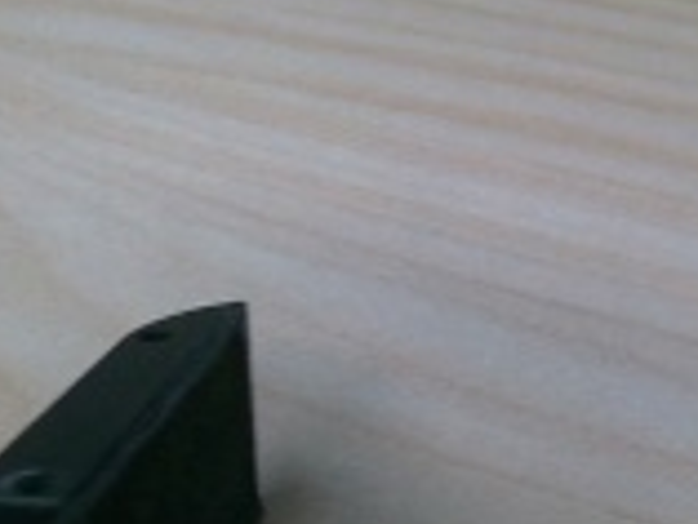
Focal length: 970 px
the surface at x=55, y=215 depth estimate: 13 centimeters.
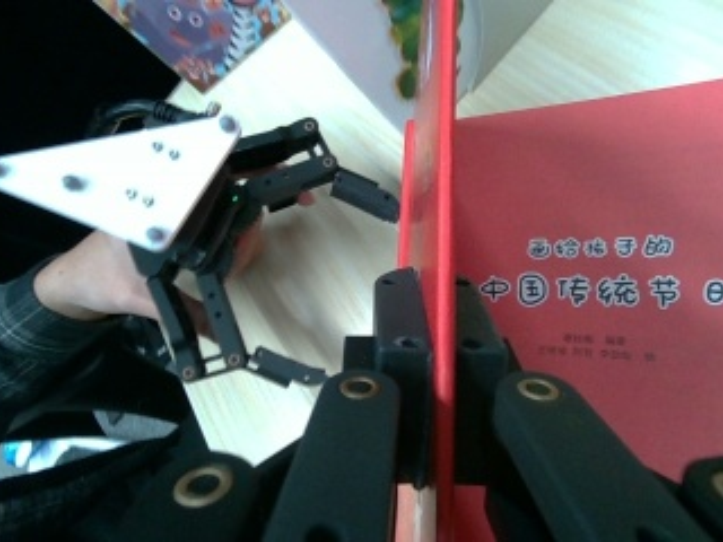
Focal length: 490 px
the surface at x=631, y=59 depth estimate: 24 centimeters.
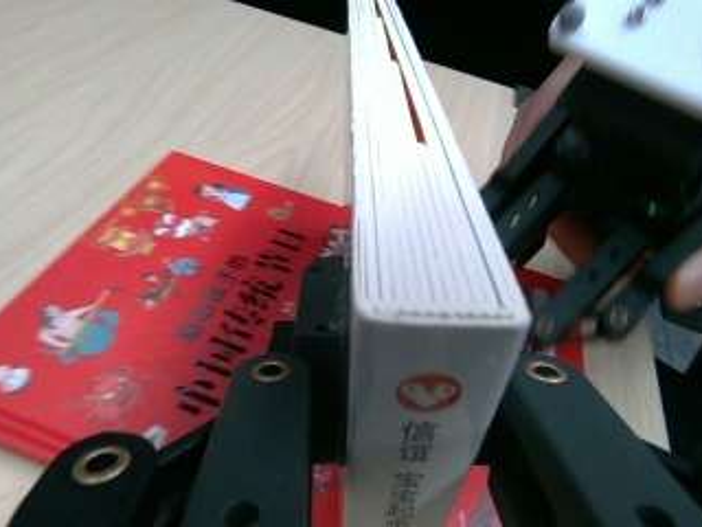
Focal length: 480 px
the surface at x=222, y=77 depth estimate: 38 centimeters.
